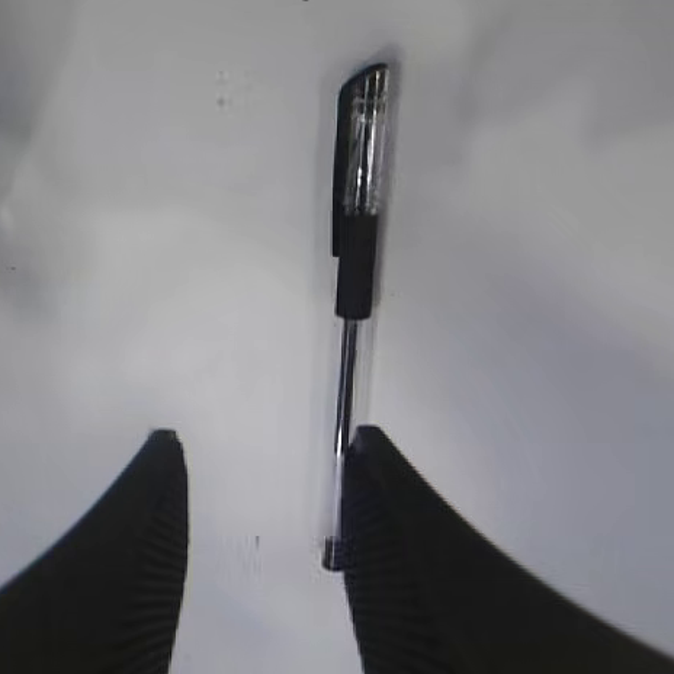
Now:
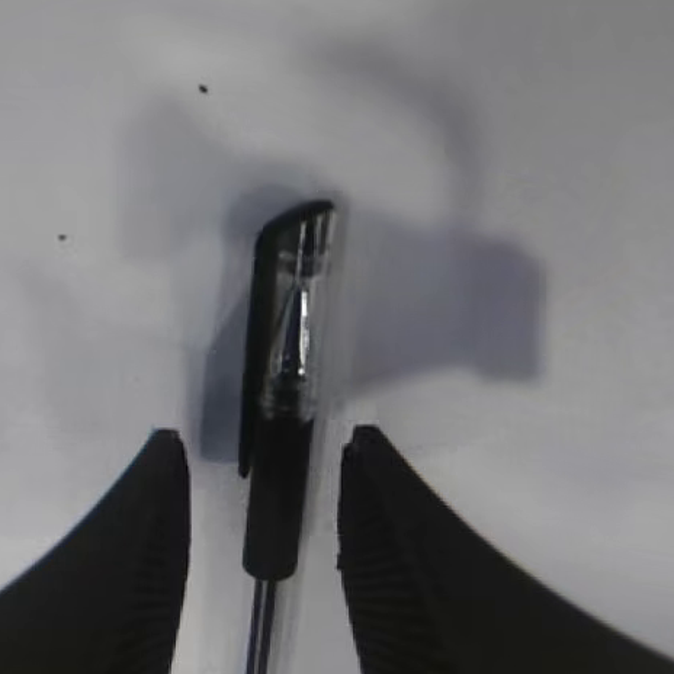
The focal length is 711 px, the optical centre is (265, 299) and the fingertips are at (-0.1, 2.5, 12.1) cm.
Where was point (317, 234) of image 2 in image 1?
[376, 85]
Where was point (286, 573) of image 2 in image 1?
[365, 315]
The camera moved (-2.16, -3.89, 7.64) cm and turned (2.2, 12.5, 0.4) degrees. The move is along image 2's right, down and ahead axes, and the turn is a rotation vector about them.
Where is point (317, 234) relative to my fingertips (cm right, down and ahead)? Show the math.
Same point in image 1: (376, 85)
Lens distortion: small
With the camera's turn undone = (376, 85) rotated by (-2.2, -12.5, -0.4) degrees = (218, 116)
Disparity in y = 116 - 234 = -118 px
Pixels from centre = 116 - 299 = -183 px
Depth = (focal length * move down - pixels from centre * move ahead) / disparity = (711 * (-3.89) - (-183) * 7.64) / (-118) = (-2765.79 - (-1398.12)) / (-118) = -1367.67 / (-118) = 11.6 cm
Right of the camera = (x - centre x) * depth / focal length = (317 - 265) * 11.6 / 711 = 0.8 cm
Down from the camera = (y - centre y) * depth / focal length = (234 - 299) * 11.6 / 711 = -1.1 cm
From the fingertips = (right, down, depth) - fingertips = (0.8, -1.1, 11.6) - (-0.1, 2.5, 12.1) = (0.9, -3.6, -0.5) cm
Is that point where the fingertips would close? no
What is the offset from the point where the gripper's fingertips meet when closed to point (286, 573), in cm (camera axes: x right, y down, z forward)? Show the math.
Same point in image 1: (365, 315)
Lens distortion: small
With the camera's turn undone = (365, 315) rotated by (-2.2, -12.5, -0.4) degrees = (209, 342)
Disparity in y = 342 - 573 = -231 px
Pixels from centre = 342 - 299 = 43 px
Depth = (focal length * move down - pixels from centre * move ahead) / disparity = (711 * (-3.89) - 43 * 7.64) / (-231) = (-2765.79 - 328.52) / (-231) = -3094.31 / (-231) = 13.4 cm
Right of the camera = (x - centre x) * depth / focal length = (286 - 265) * 13.4 / 711 = 0.4 cm
Down from the camera = (y - centre y) * depth / focal length = (573 - 299) * 13.4 / 711 = 5.2 cm
From the fingertips = (right, down, depth) - fingertips = (0.4, 5.2, 13.4) - (-0.1, 2.5, 12.1) = (0.5, 2.7, 1.3) cm
Is that point where the fingertips would close? no
